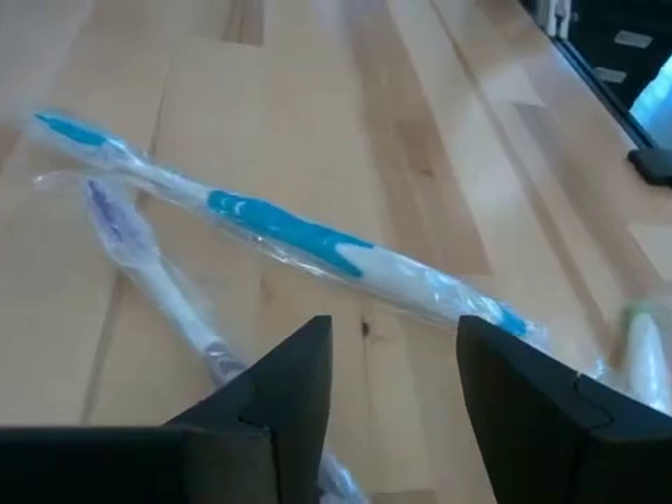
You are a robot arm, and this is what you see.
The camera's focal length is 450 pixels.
Seen from the camera, the spot at pixel [210, 32] lies at a depth of 9.9 in.
Measured from the camera, the spot at pixel [465, 144] is 9.2 in away.
Of the two, the spot at pixel [60, 255] and the spot at pixel [16, 423], the farther is the spot at pixel [60, 255].
Looking through the camera, the spot at pixel [532, 339] is about 6.2 in away.
In this photo, of the spot at pixel [137, 402] and the spot at pixel [261, 389], the more distant one is the spot at pixel [137, 402].
